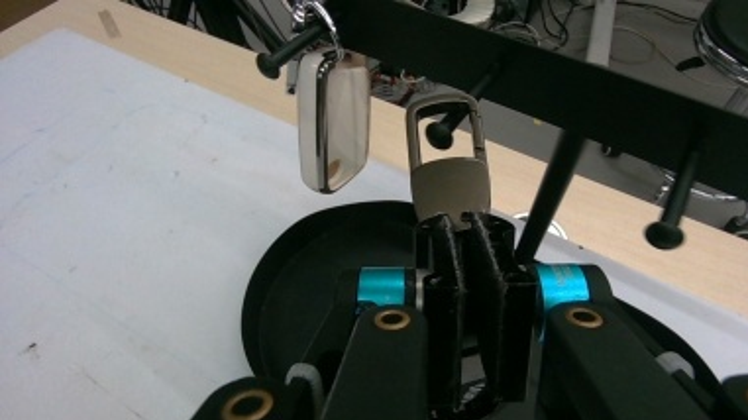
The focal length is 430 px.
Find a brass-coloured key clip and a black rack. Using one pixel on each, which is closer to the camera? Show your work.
Brass-coloured key clip: pixel (448, 171), depth ~ 10.2 cm
Black rack: pixel (609, 99), depth ~ 13.5 cm
Comparison: 10.2 < 13.5
Closer: brass-coloured key clip
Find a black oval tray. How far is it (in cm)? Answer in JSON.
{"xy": [285, 285], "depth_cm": 29.9}
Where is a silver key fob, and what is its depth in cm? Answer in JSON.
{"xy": [332, 116], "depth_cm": 17.2}
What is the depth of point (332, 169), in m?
0.190
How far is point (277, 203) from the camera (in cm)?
34.2
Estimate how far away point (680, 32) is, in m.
1.511
